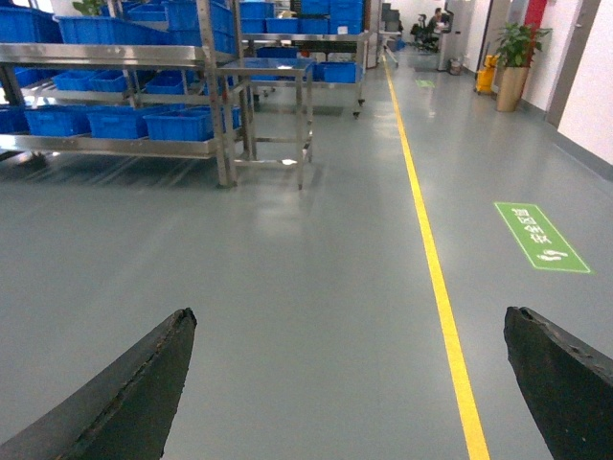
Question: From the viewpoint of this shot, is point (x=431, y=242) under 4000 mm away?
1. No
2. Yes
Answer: 2

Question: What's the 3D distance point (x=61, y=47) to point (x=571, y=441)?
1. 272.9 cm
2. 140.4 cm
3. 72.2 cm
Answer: 1

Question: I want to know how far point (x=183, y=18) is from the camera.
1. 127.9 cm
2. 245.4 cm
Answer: 2

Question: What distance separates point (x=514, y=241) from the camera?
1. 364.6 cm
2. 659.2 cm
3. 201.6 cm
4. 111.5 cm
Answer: 3

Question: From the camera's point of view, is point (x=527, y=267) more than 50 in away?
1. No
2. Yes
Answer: 2

